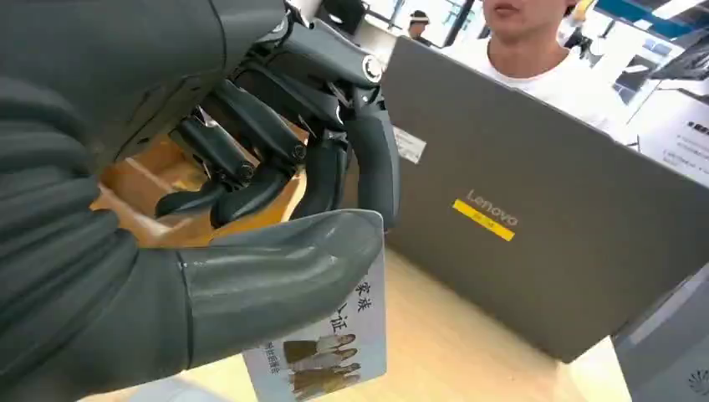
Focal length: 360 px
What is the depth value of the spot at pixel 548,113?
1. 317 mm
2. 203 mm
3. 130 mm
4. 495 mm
1. 317 mm

